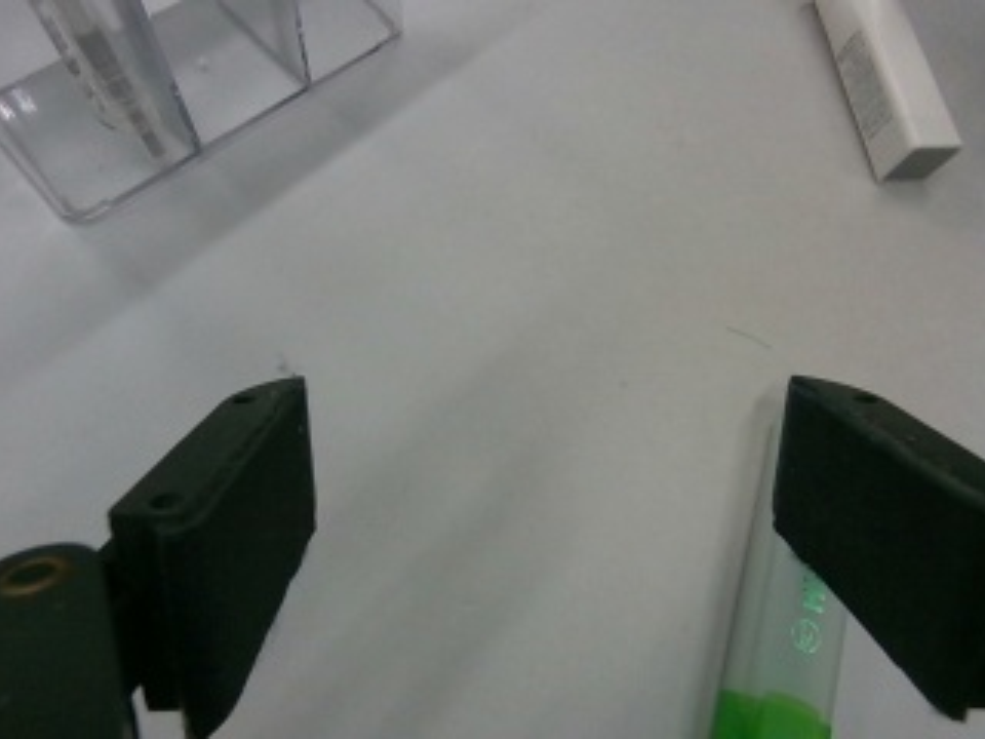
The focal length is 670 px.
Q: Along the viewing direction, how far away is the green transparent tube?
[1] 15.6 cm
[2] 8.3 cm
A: [1]
